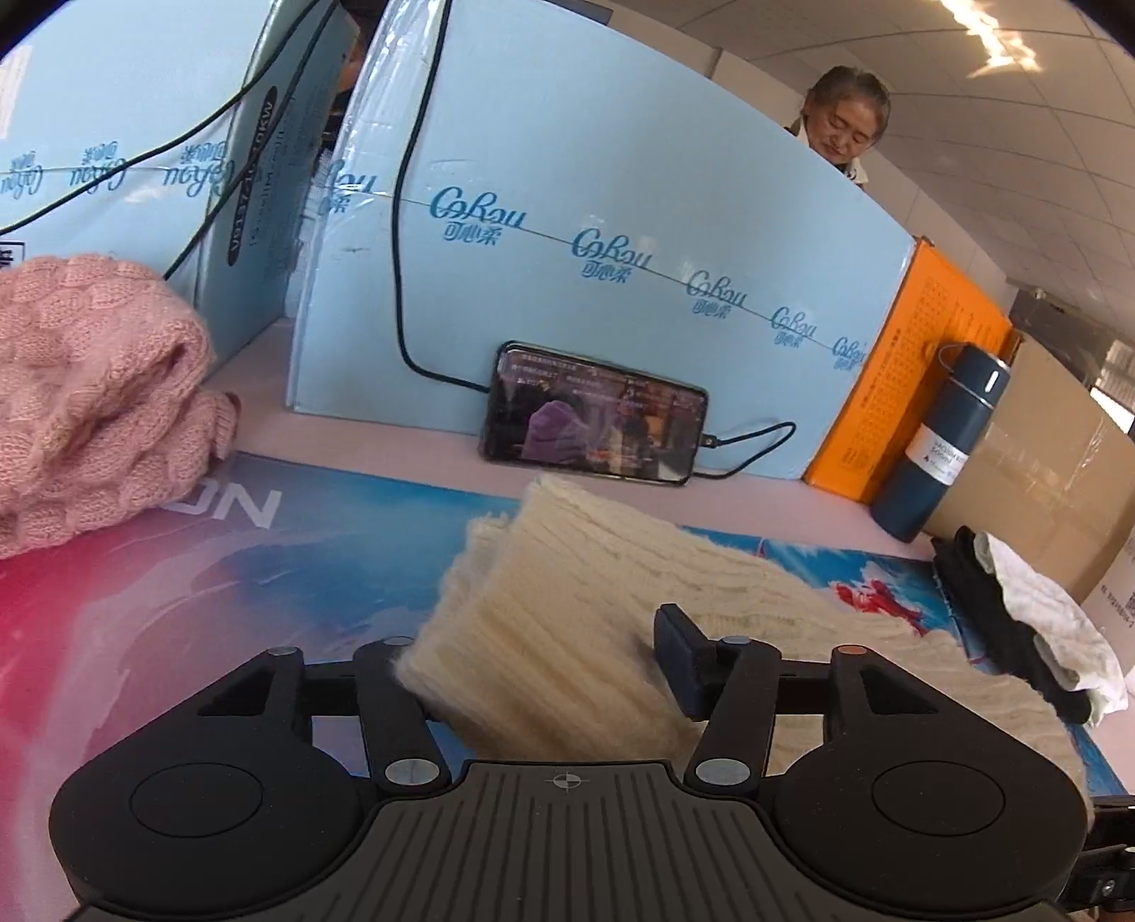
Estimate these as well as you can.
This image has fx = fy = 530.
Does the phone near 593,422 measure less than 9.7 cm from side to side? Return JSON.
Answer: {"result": true}
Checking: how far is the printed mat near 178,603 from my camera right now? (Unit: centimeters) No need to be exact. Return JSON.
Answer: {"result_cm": 15}
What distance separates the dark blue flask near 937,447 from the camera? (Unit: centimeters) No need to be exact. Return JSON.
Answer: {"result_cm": 45}
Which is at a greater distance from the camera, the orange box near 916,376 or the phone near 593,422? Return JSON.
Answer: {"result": "orange box"}
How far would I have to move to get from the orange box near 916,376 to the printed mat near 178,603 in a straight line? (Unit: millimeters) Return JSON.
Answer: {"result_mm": 627}
